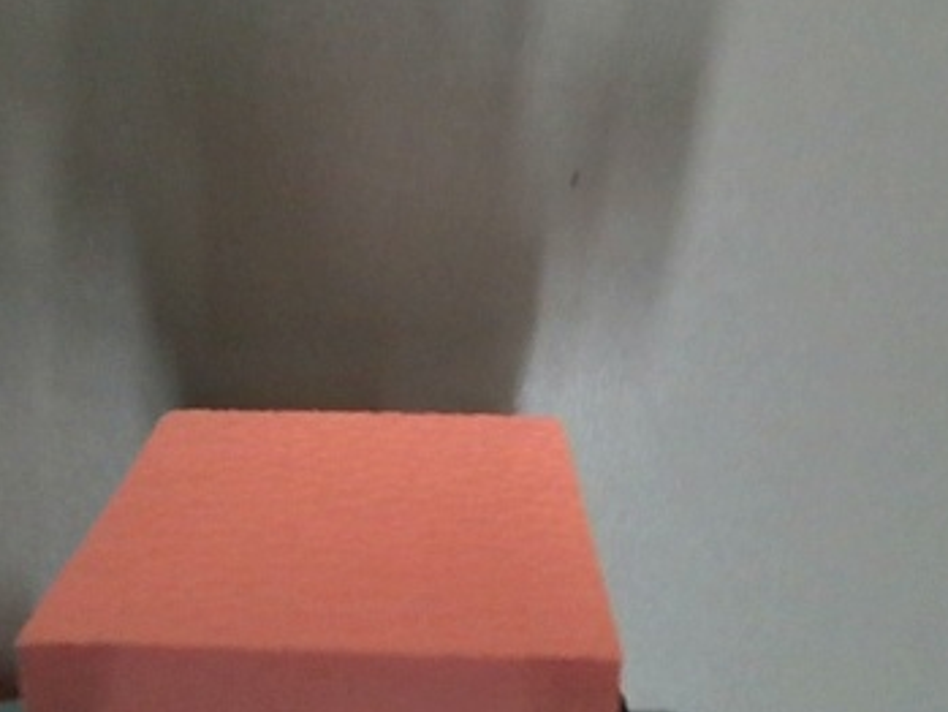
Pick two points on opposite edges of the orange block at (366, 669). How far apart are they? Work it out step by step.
Real span ≈ 5.8 cm
Opposite edges: (20, 669), (617, 669)
Span in the image = 617 − 20 = 597 px
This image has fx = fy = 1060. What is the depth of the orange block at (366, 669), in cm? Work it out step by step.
Distance from the camera = focal length × real span / span in the image = 1060 × 5.8 / 597 = 10.3 cm
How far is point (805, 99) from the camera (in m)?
0.17
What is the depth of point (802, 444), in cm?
19.8
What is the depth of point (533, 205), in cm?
18.1
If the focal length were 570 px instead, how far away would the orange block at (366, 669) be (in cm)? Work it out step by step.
Distance from the camera = focal length × real span / span in the image = 570 × 5.8 / 597 = 5.5 cm
